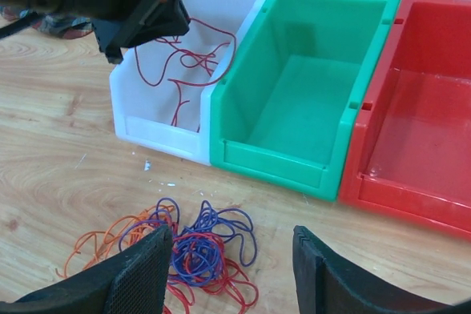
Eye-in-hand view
gripper tip distance to the glossy red bin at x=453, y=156: 24 centimeters
